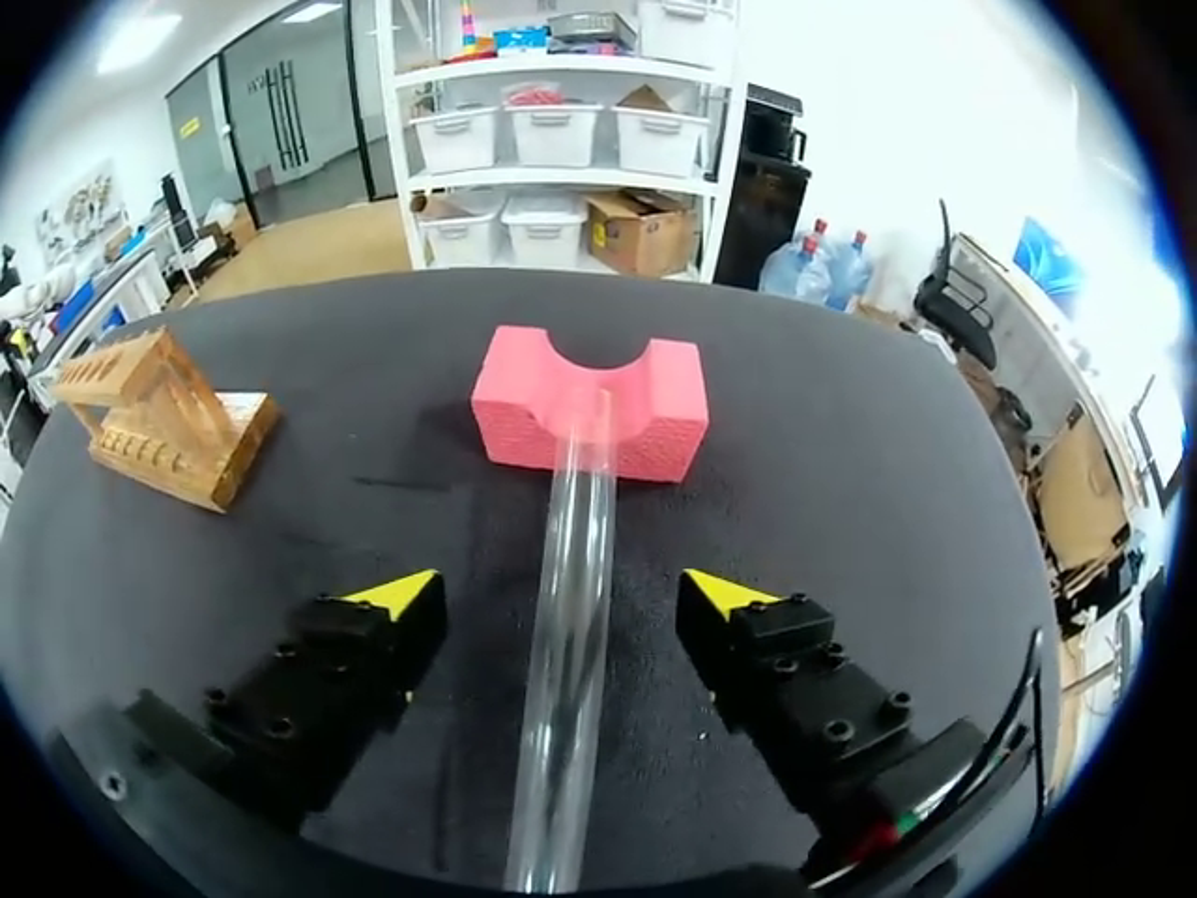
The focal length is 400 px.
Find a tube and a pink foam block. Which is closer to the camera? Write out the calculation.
Tube: at (563, 702), depth ≈ 8.6 cm
Pink foam block: at (526, 391), depth ≈ 13.6 cm
Comparison: 8.6 < 13.6
Closer to the camera: tube
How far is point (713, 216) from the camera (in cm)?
116.7
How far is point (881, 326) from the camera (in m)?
0.253
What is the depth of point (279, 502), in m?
0.141
